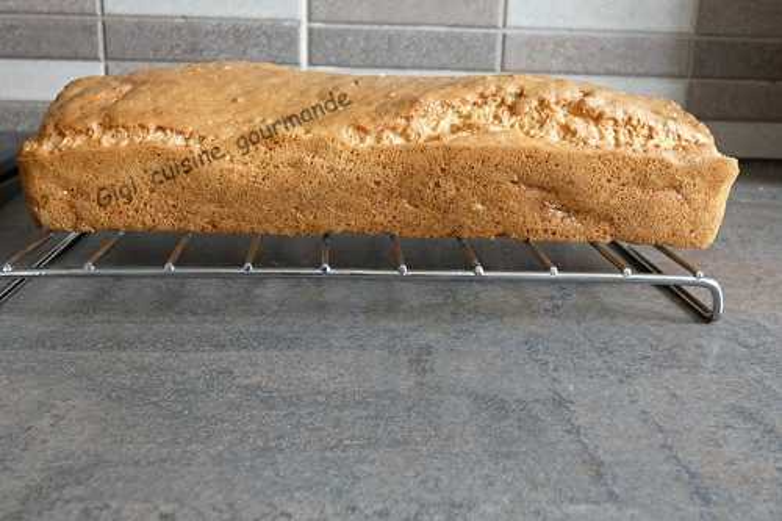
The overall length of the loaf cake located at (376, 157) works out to 275 mm.
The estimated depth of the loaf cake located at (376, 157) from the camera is 452 mm.
